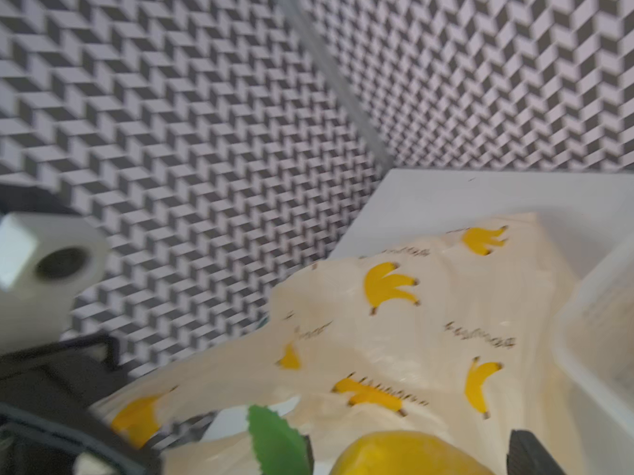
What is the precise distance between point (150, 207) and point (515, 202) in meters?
0.635

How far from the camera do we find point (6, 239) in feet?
0.580

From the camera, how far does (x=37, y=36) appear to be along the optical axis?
0.533m

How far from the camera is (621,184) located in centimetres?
38.2

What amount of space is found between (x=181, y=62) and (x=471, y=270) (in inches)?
22.89

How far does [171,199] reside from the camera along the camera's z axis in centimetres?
65.3

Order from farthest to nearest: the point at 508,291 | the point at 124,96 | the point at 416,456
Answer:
the point at 124,96 > the point at 508,291 > the point at 416,456

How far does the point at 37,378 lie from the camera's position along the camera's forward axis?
0.187 m

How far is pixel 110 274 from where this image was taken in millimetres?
629

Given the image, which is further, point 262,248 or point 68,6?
point 262,248

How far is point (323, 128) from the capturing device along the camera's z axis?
78.8 cm

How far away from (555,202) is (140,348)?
77.7 cm

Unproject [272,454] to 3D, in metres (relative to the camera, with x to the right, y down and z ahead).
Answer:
(-0.010, 0.047, 0.074)

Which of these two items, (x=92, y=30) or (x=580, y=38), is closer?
(x=580, y=38)

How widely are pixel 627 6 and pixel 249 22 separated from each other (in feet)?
1.967

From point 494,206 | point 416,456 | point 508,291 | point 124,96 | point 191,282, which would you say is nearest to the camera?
point 416,456

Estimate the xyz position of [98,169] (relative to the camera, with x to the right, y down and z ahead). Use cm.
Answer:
(-33.2, -9.6, 59.3)

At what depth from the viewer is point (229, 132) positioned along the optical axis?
0.686 meters

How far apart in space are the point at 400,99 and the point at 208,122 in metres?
0.370

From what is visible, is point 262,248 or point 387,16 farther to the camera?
point 262,248

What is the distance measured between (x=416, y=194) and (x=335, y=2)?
0.357 metres

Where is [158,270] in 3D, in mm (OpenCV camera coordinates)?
(-284, 61, 664)

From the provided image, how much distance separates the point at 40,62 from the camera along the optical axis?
1.766 ft
